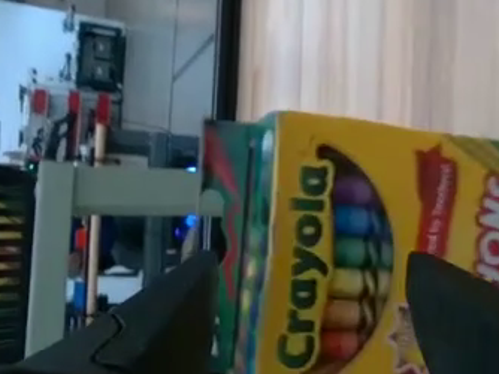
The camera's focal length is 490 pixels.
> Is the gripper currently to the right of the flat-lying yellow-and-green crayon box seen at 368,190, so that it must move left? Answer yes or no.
no
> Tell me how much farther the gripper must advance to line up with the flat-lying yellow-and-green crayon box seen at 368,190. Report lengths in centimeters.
1.8 centimeters in the pointing direction.
